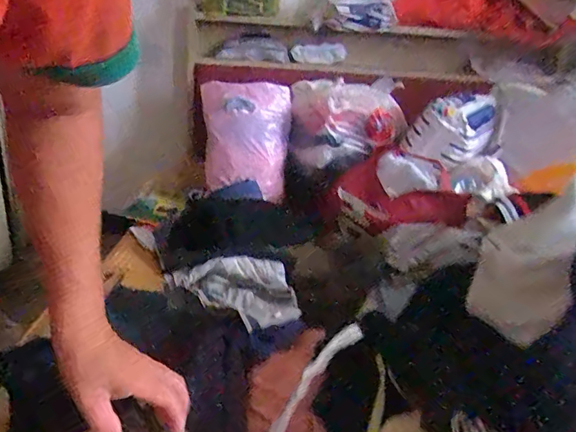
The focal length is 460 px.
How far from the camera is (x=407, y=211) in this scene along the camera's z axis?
3.097ft

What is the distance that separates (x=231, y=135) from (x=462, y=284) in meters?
0.631

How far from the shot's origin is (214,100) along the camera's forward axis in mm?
1112

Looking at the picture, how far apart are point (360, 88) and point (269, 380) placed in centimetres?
76.5

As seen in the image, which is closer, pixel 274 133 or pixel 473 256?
pixel 473 256

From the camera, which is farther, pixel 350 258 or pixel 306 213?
pixel 306 213

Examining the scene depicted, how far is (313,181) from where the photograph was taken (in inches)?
42.18

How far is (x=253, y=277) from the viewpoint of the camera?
66.5cm

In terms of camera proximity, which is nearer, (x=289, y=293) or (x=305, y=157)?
(x=289, y=293)

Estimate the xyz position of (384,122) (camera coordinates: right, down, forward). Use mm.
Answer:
(218, -210, 1042)

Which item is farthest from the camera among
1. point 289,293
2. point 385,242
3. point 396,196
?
point 396,196

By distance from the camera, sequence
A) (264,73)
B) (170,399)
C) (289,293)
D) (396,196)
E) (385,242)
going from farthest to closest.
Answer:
1. (264,73)
2. (396,196)
3. (385,242)
4. (289,293)
5. (170,399)

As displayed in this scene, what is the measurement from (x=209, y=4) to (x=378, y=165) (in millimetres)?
959

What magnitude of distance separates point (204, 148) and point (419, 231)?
0.568m

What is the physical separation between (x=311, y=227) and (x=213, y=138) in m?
0.331

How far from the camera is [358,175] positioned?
3.438 feet

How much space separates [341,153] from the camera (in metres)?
1.073

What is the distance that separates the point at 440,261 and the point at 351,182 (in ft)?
1.106

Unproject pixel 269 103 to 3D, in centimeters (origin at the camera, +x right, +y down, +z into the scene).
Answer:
(-4.4, -26.7, 108.7)

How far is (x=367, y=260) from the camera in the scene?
896mm

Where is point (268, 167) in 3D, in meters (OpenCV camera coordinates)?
(-0.046, -0.114, 1.076)

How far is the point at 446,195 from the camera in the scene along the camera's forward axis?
94.5 cm

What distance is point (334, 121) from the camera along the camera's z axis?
3.433ft
